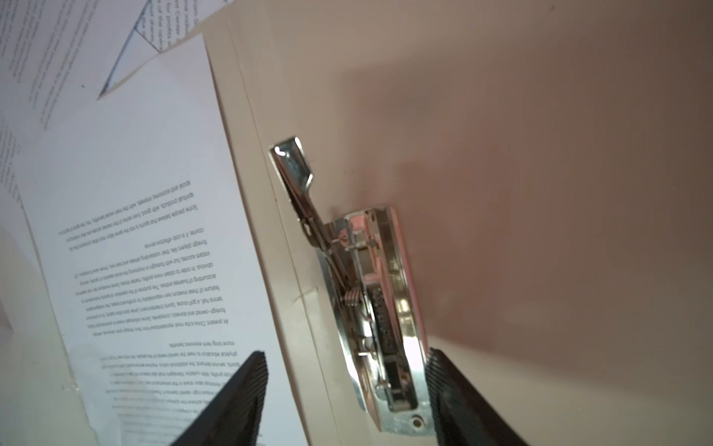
1. For the folder at (540,154) to reach the metal clip at (370,294), which vertical direction in the image does it need to move?
down
2. What's the sideways direction that gets the gripper clear of the metal clip at (370,294)?
left
3. If the folder at (540,154) is moved to line up with the still gripper, must that move be to the right?
no
